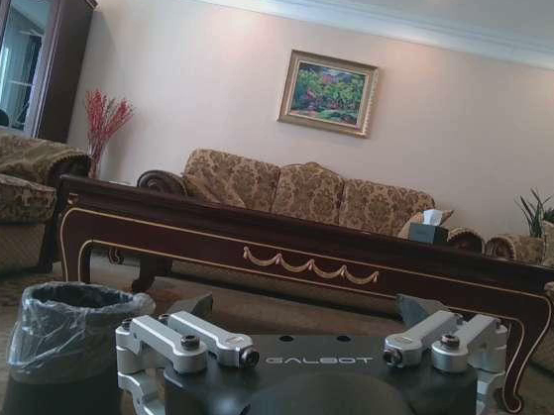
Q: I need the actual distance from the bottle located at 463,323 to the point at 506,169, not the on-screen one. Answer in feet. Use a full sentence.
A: No bottle in view, so I can't say.
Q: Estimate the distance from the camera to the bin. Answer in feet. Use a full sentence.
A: The bin lies at roughly 2.3 ft from the camera.
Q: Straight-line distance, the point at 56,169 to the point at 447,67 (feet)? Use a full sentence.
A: Measured point to point, the point at 56,169 and the point at 447,67 are 10.5 ft apart.
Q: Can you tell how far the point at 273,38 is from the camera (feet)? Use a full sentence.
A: From the lens, the point at 273,38 is about 11.3 ft away.
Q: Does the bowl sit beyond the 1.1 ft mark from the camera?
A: This photo doesn't show any bowl.
